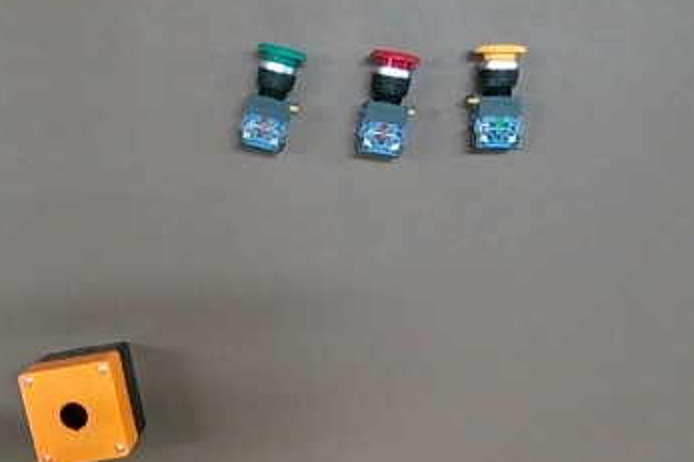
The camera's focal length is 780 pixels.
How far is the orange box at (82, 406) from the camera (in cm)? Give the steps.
Physical size: about 8.7 cm
Edge pixels: (27, 417), (139, 395)
Size in the image = sqrt((139 - 27)^2 + (417 - 395)^2) = 114 px
Distance from the camera = focal length * physical size / size in the image = 780 * 8.7 / 114 = 59.5 cm
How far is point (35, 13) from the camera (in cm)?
60.5
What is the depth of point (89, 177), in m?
0.627
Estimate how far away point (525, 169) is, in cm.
62.1
